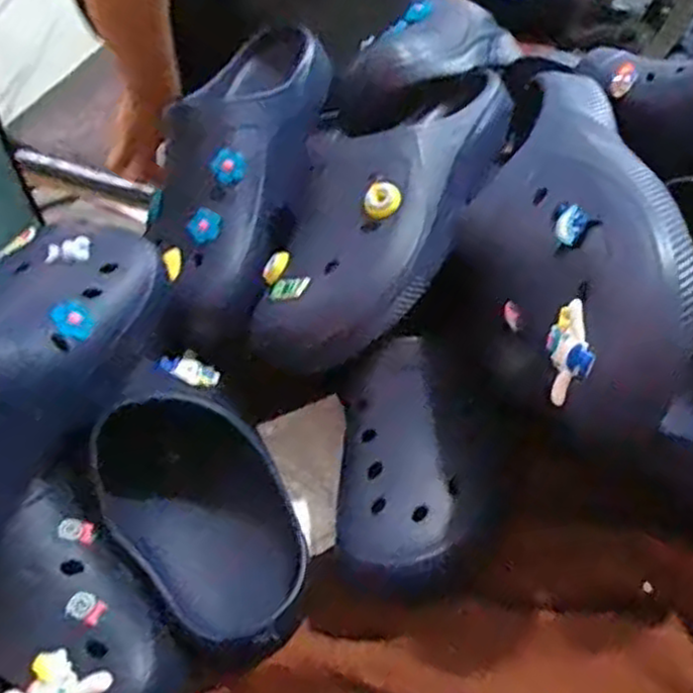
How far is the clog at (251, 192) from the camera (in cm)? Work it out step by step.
Edges: (277, 27), (184, 349)
Actual span ≈ 27.5 cm
Apparent span = √((277 − 184)² + (349 − 27)²) = 335 px
Focal length ≈ 760 px
Depth = focal length × actual span ÷ apparent span = 760 × 27.5 ÷ 335 = 62.4 cm
